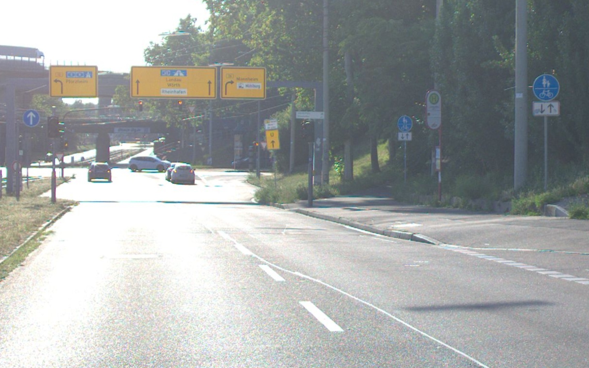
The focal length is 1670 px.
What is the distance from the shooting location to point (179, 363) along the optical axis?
12374mm

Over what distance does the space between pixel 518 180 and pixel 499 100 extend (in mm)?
3736

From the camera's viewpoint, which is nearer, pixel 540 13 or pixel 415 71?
pixel 540 13

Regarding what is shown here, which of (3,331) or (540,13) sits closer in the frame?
(3,331)

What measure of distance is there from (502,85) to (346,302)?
35157 mm

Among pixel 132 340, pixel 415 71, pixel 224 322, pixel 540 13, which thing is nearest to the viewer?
pixel 132 340

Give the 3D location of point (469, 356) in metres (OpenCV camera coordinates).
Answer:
(1.31, 1.28, 12.48)

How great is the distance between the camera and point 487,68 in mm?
52110

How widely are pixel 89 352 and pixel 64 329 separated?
5.39 feet

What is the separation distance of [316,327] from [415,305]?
229cm

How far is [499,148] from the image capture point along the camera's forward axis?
51876 millimetres

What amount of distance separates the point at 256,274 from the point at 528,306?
18.4ft

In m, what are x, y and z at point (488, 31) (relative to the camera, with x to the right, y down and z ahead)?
(6.12, -4.76, 52.34)

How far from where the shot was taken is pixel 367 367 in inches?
468

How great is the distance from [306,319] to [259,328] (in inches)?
37.5

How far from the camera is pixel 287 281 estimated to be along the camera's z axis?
66.0 ft

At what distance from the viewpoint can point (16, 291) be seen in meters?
18.8

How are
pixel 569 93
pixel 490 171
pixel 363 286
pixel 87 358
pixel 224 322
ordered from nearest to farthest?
pixel 87 358
pixel 224 322
pixel 363 286
pixel 569 93
pixel 490 171

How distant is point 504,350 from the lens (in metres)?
12.8

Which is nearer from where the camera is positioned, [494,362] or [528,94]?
[494,362]

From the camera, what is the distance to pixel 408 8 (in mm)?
79782

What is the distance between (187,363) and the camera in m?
12.4

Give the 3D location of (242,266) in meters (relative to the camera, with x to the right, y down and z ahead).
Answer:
(-0.70, 1.10, 22.42)
